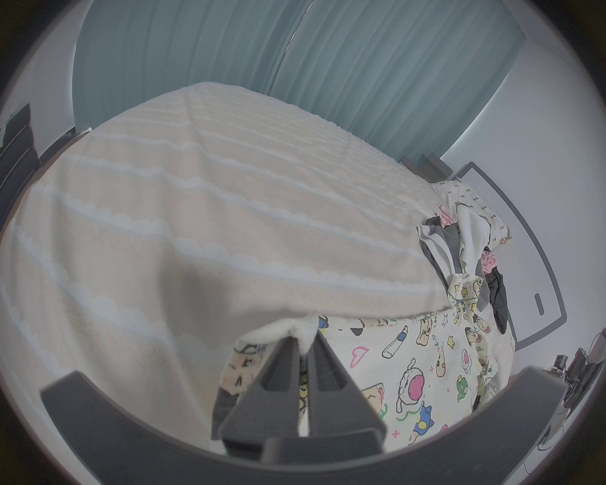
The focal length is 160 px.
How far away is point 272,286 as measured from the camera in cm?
14.2

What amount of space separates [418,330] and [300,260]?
172 millimetres

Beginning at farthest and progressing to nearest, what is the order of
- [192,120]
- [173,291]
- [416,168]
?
[416,168] > [192,120] > [173,291]

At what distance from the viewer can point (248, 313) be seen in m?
0.120

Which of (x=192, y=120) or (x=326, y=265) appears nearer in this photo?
(x=326, y=265)

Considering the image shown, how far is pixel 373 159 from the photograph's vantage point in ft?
2.029

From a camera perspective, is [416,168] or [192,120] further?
[416,168]

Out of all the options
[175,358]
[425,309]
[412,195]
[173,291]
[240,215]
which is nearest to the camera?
[175,358]

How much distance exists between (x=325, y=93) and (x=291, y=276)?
3.884ft

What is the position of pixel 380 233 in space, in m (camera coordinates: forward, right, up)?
(0.275, 0.139, 0.016)

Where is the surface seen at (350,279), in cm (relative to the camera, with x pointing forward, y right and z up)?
(18.4, 5.6, -4.3)

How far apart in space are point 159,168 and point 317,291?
0.791 feet

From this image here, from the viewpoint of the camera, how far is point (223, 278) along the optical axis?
127mm

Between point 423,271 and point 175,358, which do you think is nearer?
point 175,358

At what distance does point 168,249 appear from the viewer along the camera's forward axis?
0.116m

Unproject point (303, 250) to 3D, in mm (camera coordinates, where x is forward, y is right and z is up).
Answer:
(180, 1, -9)

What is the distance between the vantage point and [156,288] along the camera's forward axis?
0.315ft

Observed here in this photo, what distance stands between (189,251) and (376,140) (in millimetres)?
1473

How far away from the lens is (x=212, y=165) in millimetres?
197

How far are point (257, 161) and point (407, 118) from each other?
142.6 centimetres

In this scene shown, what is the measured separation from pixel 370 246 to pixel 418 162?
179.0 cm

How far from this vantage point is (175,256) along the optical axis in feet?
0.380

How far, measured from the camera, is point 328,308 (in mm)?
152
